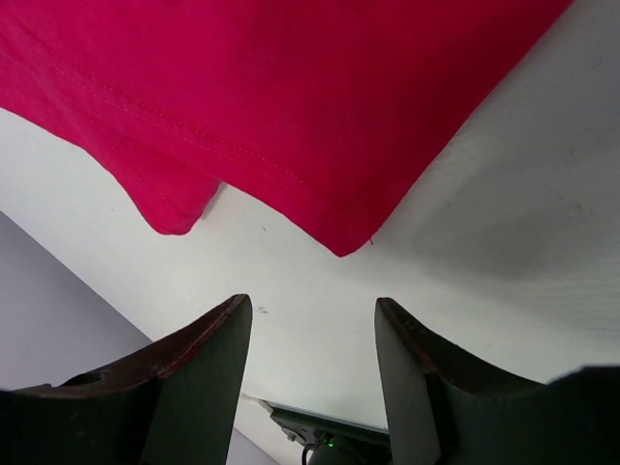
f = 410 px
The crimson cloth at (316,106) is located 6.8cm from the end effector's fingertips.
